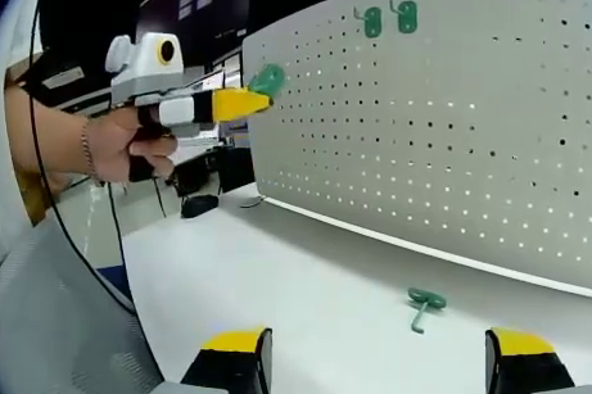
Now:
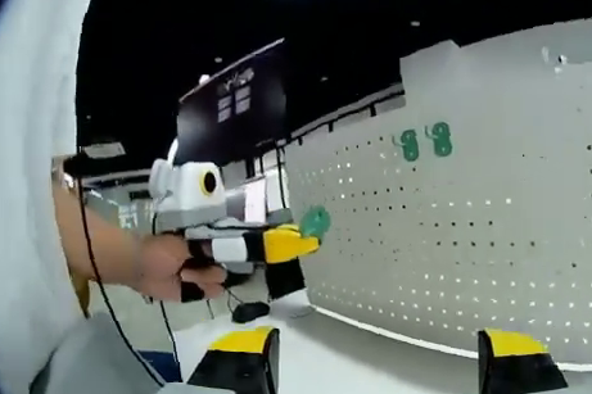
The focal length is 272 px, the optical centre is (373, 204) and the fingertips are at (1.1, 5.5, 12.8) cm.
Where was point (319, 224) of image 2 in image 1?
[272, 81]
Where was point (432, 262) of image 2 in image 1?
[386, 154]
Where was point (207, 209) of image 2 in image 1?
[161, 77]
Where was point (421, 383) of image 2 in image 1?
[369, 275]
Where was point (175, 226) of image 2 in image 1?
[126, 96]
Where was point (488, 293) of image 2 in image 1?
[441, 198]
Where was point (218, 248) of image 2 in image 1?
[166, 110]
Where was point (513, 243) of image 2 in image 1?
[472, 148]
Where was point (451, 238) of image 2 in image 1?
[408, 125]
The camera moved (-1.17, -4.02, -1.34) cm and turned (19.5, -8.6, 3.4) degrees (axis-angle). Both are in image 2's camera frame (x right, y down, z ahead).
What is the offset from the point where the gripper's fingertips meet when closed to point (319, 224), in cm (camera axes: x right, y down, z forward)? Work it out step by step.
In image 1: (272, 81)
Lens distortion: too large to triangulate
Depth ≈ 24.0 cm
Right of the camera = (x − centre x) × depth ÷ focal length = (319 − 373) × 24.0 ÷ 272 = -4.8 cm
Down from the camera = (y − centre y) × depth ÷ focal length = (224 − 204) × 24.0 ÷ 272 = 1.8 cm
Offset = (right, down, depth) − fingertips = (-4.8, 1.8, 24.0) − (1.1, 5.5, 12.8) = (-5.9, -3.7, 11.2) cm
Between the fingers? no
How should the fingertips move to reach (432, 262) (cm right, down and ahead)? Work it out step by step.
In image 1: (386, 154)
Lens distortion: too large to triangulate
Depth ≈ 37.2 cm
Right of the camera ≈ 8.2 cm
Down from the camera ≈ 8.2 cm
Offset = (right, down, depth) − fingertips = (8.2, 8.2, 37.2) − (1.1, 5.5, 12.8) = (7.1, 2.7, 24.4) cm
Between the fingers? no
